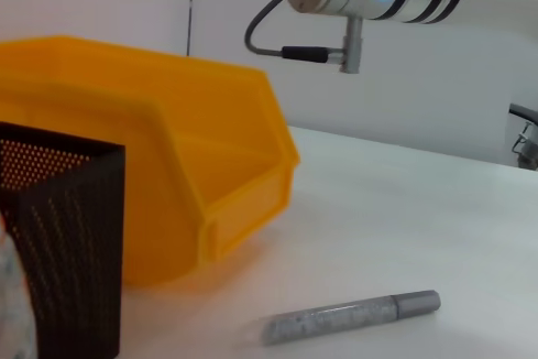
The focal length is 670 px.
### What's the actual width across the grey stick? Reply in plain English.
I'd estimate 1.5 centimeters.

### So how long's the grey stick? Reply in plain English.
It's 12.1 centimeters long.

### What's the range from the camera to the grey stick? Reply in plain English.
About 38.0 centimeters from the camera.

